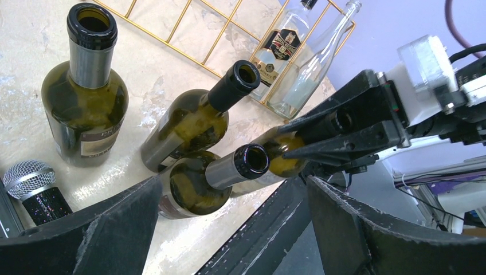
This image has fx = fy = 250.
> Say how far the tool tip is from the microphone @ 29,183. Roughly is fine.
30 centimetres
